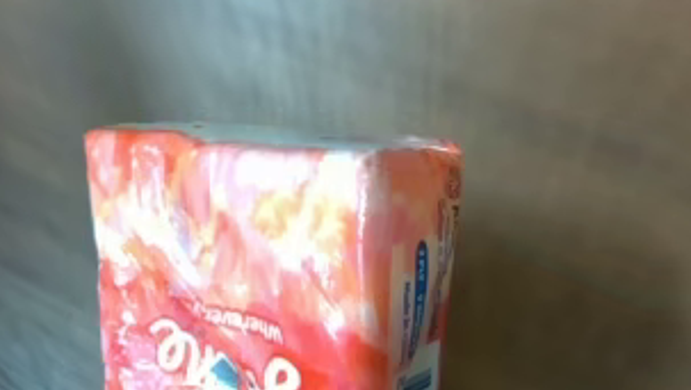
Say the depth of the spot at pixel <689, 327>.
5.2 inches.
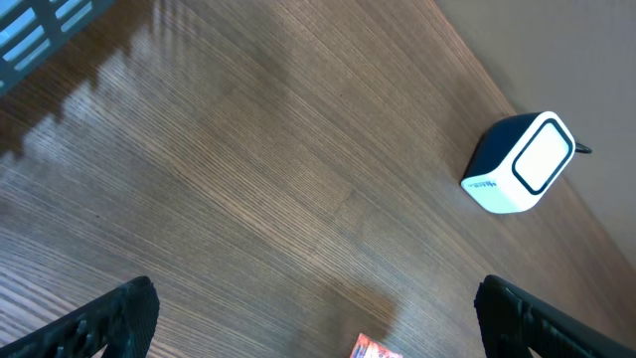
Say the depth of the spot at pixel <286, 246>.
12.8 inches.
